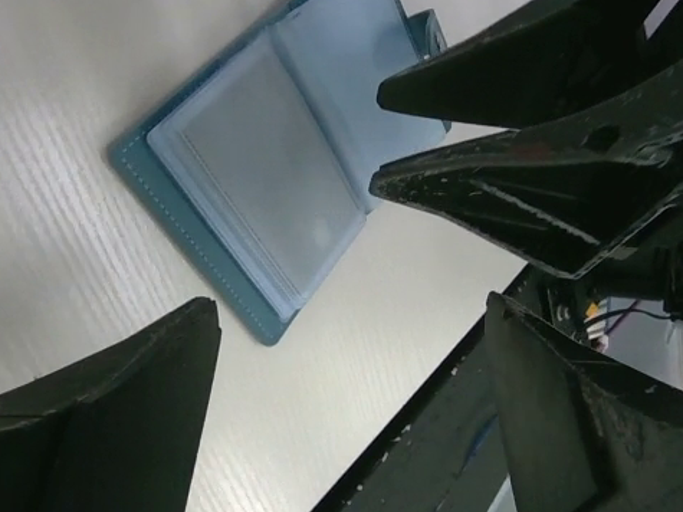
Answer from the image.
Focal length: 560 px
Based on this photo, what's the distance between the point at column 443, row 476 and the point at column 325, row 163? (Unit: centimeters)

22.0

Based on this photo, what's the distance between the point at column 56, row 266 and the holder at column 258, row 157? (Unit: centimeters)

8.1

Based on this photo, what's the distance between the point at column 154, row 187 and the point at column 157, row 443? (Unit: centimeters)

10.6

